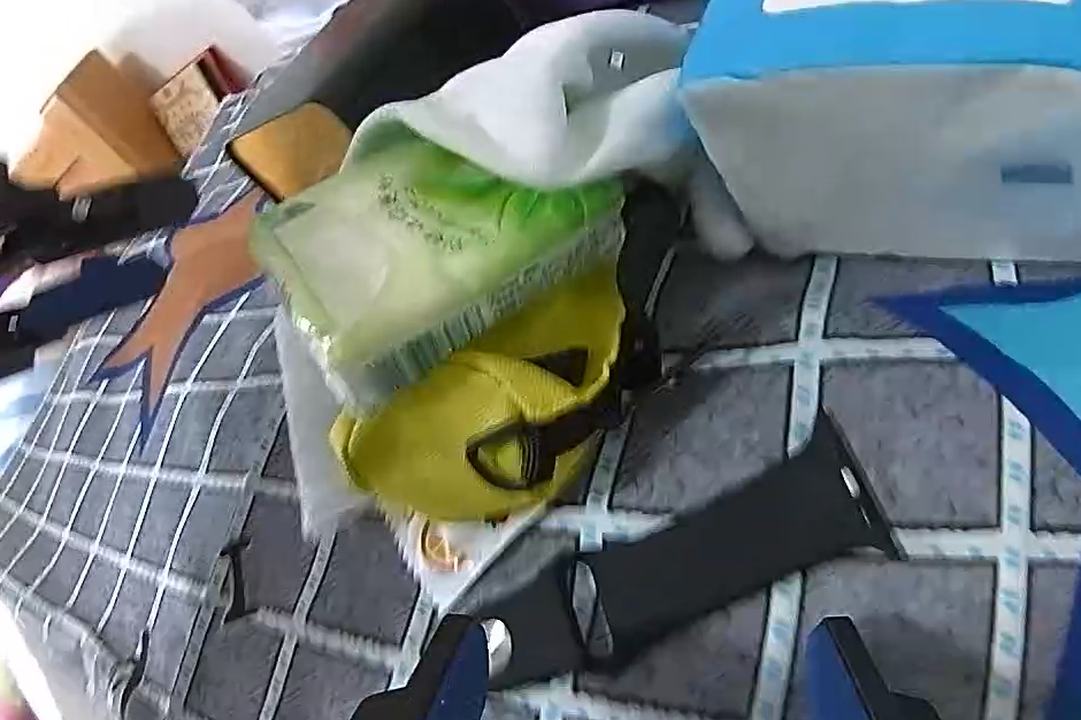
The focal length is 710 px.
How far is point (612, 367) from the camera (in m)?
0.149
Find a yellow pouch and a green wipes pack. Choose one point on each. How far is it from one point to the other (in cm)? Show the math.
Yellow pouch: pixel (484, 416), depth ~ 13.8 cm
Green wipes pack: pixel (427, 255), depth ~ 13.3 cm
Offset across the image ~ 3.4 cm
Depth offset = 13.8 - 13.3 = 0.5 cm
Total distance = sqrt(offset across the image**2 + depth offset**2) = sqrt(3.4**2 + 0.5**2) = 3.4 cm
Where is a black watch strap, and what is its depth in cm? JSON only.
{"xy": [714, 554], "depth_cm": 13.8}
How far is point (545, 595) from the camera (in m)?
0.148
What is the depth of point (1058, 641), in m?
0.103
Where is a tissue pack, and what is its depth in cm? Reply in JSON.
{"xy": [910, 48], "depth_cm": 10.6}
